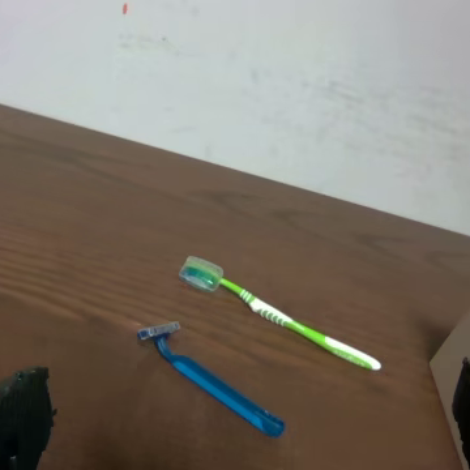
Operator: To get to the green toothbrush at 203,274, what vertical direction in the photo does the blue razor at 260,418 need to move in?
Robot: up
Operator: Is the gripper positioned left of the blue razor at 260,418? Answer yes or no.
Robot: yes
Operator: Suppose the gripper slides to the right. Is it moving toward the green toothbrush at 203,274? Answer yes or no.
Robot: no
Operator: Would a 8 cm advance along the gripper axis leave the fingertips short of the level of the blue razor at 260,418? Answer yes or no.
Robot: yes
